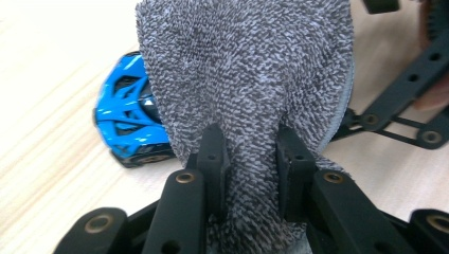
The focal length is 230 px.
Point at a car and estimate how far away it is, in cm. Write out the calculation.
Location: (127, 119)
Edges: (112, 70), (142, 163)
Size in the image = √((142 - 112)² + (163 - 70)²) = 98 px
Actual size ≈ 6.1 cm
Distance from the camera = focal length · actual size / size in the image = 230 · 6.1 / 98 = 14.3 cm
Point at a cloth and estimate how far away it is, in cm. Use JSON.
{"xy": [249, 79], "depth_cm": 8.3}
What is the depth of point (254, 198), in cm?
7.7
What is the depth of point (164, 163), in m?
0.146
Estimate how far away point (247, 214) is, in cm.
7.5
